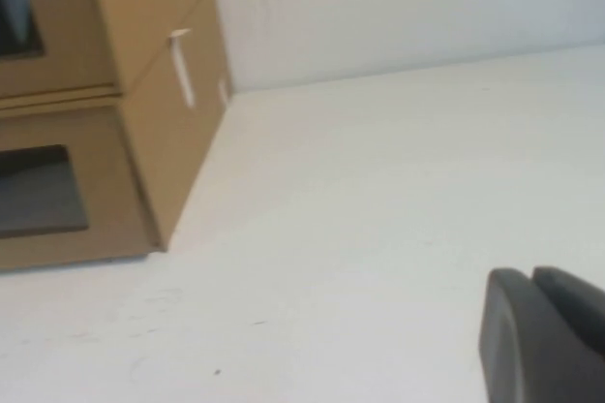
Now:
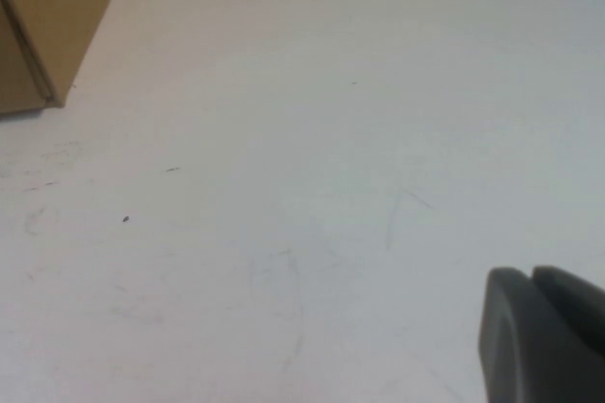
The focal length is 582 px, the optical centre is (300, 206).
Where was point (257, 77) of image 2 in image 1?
[338, 233]
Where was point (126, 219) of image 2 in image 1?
[216, 372]
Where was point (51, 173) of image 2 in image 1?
[153, 320]
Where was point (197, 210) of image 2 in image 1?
[282, 370]
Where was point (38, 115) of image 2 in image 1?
[145, 259]
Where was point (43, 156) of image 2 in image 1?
[146, 301]
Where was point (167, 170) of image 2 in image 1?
[255, 325]
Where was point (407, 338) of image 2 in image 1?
out of view
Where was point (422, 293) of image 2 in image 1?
out of view
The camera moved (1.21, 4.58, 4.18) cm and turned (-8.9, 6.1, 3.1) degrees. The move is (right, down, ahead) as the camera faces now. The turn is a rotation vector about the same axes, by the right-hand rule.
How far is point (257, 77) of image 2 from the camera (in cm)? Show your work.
Match in image 1: (338, 233)
Lens distortion: small
Corrected for the turn = (338, 233) rotated by (8.9, -6.1, -3.1) degrees = (275, 142)
Shift in y = 142 - 77 = 65 px
Pixels from centre = 142 - 206 = -64 px
Depth = (focal length × move down - pixels from centre × move ahead) / shift = (582 × 4.58 - (-64) × 4.18) / 65 = (2665.56 - (-267.52)) / 65 = 2933.08 / 65 = 45.1 cm
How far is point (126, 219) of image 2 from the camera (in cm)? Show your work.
Match in image 1: (216, 372)
Lens distortion: small
Corrected for the turn = (216, 372) rotated by (8.9, -6.1, -3.1) degrees = (162, 286)
Shift in y = 286 - 219 = 67 px
Pixels from centre = 286 - 206 = 80 px
Depth = (focal length × move down - pixels from centre × move ahead) / shift = (582 × 4.58 - 80 × 4.18) / 67 = (2665.56 - 334.4) / 67 = 2331.16 / 67 = 34.8 cm
